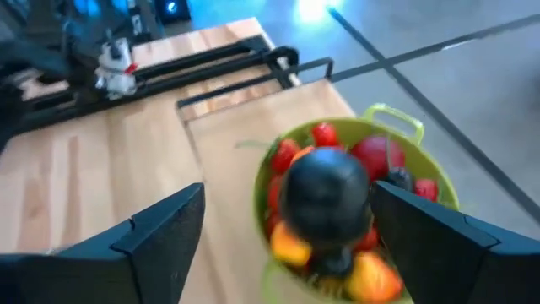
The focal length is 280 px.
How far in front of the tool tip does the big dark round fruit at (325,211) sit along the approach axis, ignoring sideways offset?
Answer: ~3 centimeters
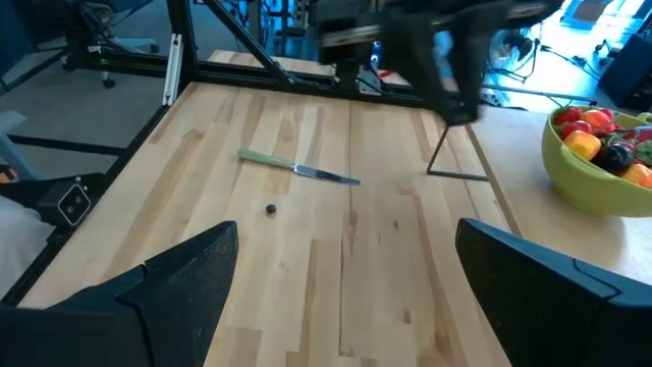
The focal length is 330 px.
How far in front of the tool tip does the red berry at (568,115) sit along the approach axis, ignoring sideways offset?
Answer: ~27 centimeters
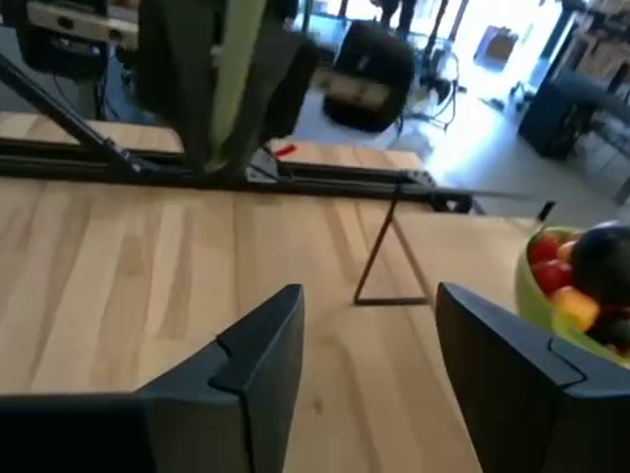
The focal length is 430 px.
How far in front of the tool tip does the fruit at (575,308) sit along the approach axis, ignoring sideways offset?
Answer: ~15 centimeters
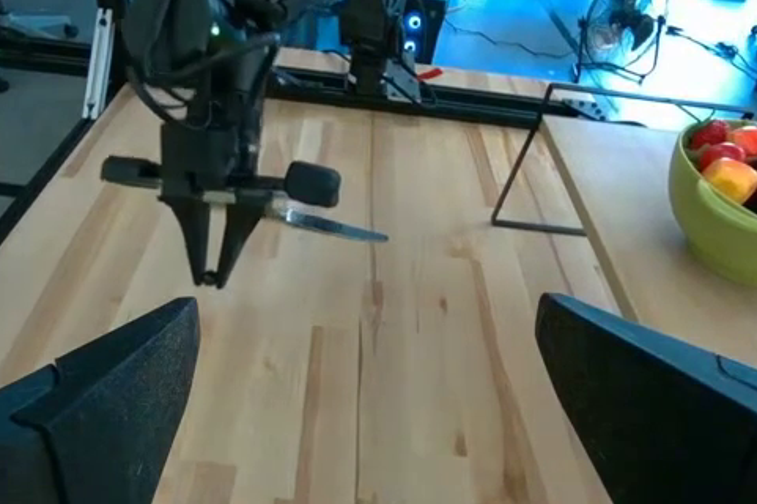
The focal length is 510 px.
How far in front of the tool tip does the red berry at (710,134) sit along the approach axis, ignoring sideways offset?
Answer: ~27 centimeters
